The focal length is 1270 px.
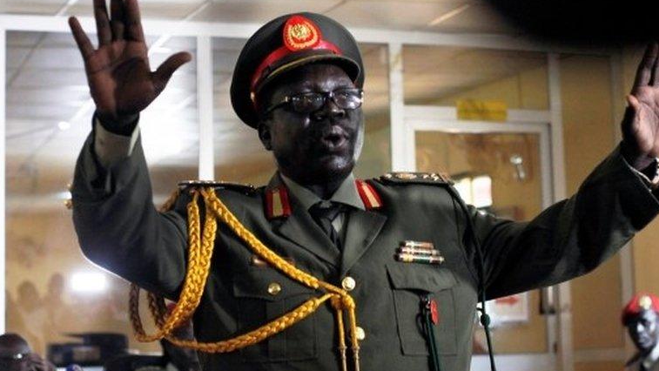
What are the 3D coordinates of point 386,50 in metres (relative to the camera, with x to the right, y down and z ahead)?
(0.31, -0.73, 6.85)

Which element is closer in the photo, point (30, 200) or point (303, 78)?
point (303, 78)

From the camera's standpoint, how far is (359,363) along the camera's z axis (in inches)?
64.8

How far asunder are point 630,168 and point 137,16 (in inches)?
22.7

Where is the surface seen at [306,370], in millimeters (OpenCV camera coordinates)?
(-29, 241, 1648)

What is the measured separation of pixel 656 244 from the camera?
710 centimetres

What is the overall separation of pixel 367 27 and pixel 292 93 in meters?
5.05

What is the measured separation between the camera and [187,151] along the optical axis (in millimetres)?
6552

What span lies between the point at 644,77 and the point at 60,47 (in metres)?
5.68

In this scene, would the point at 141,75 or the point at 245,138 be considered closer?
the point at 141,75

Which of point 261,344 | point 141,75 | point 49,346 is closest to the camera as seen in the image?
point 141,75

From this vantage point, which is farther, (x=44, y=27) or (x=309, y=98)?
(x=44, y=27)

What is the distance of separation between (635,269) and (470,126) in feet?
4.40

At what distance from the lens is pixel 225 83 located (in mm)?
6866

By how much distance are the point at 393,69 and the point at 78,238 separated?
5.46m

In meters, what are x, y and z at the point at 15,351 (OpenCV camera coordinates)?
(-1.24, 0.66, 5.04)

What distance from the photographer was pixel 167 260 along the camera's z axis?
5.32ft

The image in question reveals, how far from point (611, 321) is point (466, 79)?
2.07 m

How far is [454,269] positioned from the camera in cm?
177

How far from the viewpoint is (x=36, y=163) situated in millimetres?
6446

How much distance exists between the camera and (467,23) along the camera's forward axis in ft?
2.18

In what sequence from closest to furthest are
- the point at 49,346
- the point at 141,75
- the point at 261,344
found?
1. the point at 141,75
2. the point at 261,344
3. the point at 49,346

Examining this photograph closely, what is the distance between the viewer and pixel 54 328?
6.31m
